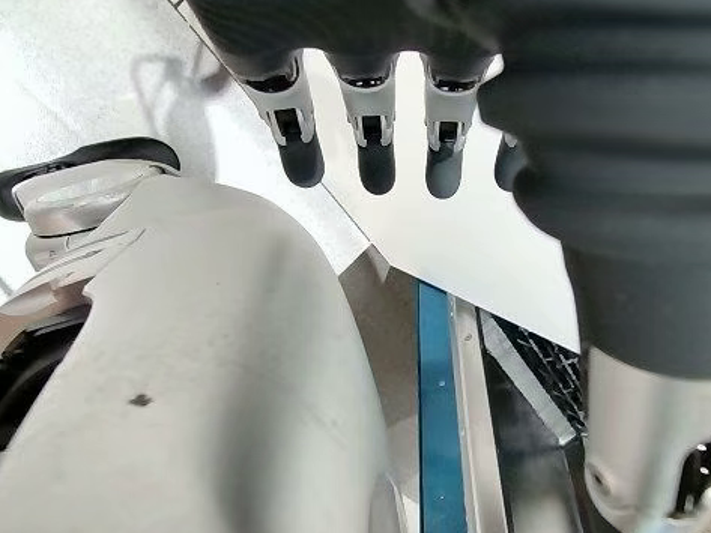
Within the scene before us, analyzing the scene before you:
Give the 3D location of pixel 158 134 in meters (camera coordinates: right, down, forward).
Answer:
(-0.246, -0.166, 0.638)

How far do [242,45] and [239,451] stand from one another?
3.35 inches

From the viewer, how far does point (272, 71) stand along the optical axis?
4.45 inches

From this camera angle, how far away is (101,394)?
0.111m

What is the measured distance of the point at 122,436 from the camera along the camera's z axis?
0.102 m

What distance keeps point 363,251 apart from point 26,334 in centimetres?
61.9

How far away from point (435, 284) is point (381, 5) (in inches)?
22.40

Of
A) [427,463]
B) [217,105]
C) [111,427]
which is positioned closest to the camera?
[111,427]

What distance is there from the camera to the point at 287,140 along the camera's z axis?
16.0 centimetres

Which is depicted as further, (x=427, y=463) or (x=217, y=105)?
(x=217, y=105)

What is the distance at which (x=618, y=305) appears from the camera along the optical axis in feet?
0.198

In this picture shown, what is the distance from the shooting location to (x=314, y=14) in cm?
8.5

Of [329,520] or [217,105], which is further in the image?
[217,105]

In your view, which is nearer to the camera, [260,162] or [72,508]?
[72,508]

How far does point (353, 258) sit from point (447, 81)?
0.651 m

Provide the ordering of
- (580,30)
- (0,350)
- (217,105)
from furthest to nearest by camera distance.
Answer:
1. (217,105)
2. (0,350)
3. (580,30)

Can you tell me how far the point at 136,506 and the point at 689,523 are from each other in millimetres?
97

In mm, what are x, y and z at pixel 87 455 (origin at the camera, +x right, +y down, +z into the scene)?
(-51, 37, 96)

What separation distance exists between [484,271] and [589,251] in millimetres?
439

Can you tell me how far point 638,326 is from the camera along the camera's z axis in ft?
0.196

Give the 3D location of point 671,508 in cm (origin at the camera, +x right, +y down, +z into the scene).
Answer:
(5.2, 4.0, 7.1)

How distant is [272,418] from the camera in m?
0.117

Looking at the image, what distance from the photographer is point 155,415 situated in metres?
0.108
